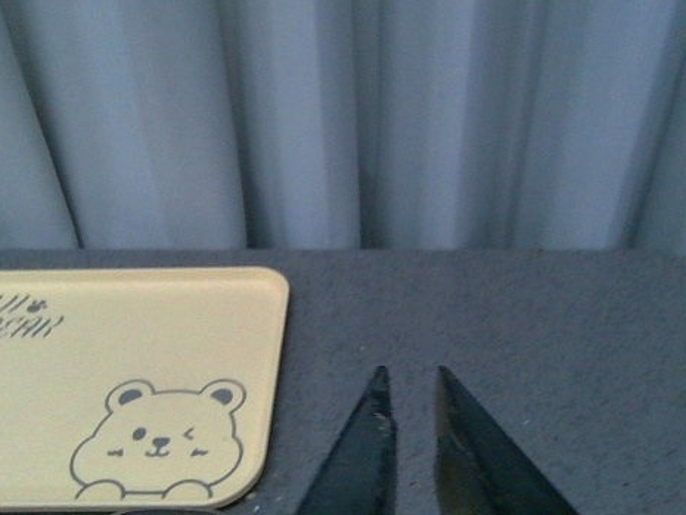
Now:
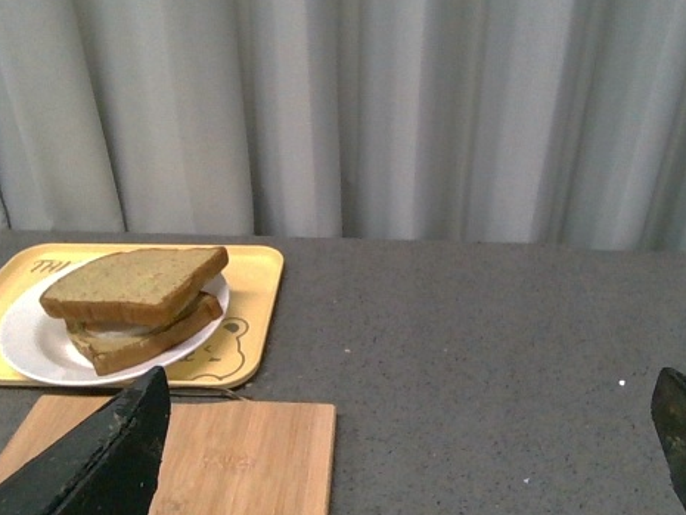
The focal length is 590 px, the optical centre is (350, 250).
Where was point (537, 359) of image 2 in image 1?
[660, 435]
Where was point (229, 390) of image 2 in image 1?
[218, 511]
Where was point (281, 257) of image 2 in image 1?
[284, 283]
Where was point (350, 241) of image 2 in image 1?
[373, 253]
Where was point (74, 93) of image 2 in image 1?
out of view
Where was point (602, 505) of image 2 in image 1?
out of view
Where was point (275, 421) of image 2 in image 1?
out of view
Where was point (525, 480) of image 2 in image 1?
out of view
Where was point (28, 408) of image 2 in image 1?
out of view
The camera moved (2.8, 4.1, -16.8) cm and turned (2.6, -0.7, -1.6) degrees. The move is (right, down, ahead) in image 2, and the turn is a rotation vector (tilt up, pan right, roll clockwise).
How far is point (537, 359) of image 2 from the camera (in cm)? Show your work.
In image 1: (660, 435)
Lens distortion: small
With the camera's turn undone = (660, 435) rotated by (-2.6, 0.7, 1.6) degrees = (668, 475)
Disparity in x = 668 - 537 = 131 px
Pixels from centre = 668 - 350 = 318 px
Depth = (focal length * move right - pixels from centre * move ahead) / disparity = (590 * 2.8 - 318 * (-16.8)) / 131 = (1652 - (-5342.4)) / 131 = 6994.4 / 131 = 53.4 cm
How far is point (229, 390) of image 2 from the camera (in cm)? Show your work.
In image 1: (218, 511)
Lens distortion: small
With the camera's turn undone = (218, 511) rotated by (-2.6, 0.7, 1.6) degrees = (215, 539)
Disparity in y = 539 - 390 = 149 px
Pixels from centre = 539 - 250 = 289 px
Depth = (focal length * move down - pixels from centre * move ahead) / disparity = (590 * 4.1 - 289 * (-16.8)) / 149 = (2419 - (-4855.2)) / 149 = 7274.2 / 149 = 48.8 cm
